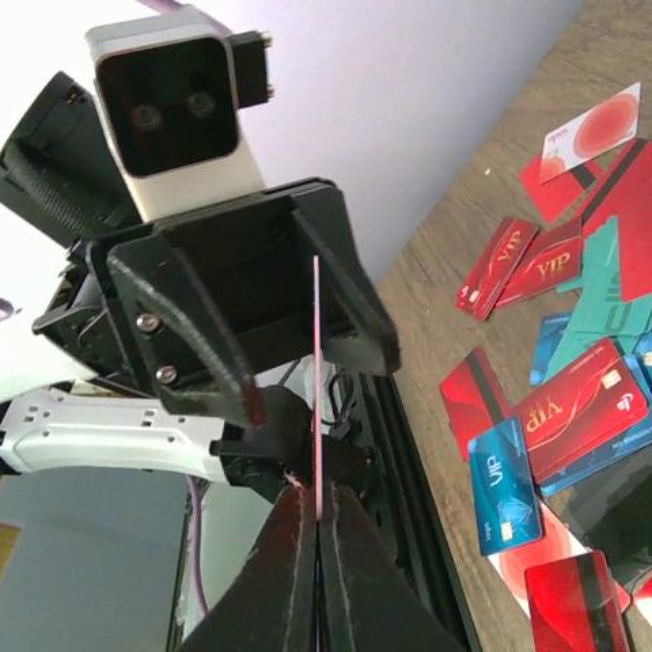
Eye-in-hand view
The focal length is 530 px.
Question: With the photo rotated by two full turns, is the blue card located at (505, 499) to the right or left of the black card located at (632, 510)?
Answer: Left.

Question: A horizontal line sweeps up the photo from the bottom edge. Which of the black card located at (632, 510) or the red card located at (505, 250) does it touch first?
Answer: The black card.

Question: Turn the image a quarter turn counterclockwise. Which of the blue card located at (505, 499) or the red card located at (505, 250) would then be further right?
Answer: The blue card.

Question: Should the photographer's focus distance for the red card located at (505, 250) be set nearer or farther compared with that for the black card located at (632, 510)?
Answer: Farther.

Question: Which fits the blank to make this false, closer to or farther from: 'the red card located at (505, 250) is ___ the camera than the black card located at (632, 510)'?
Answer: Closer to.

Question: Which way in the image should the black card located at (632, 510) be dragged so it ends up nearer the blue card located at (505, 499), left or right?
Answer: Left.

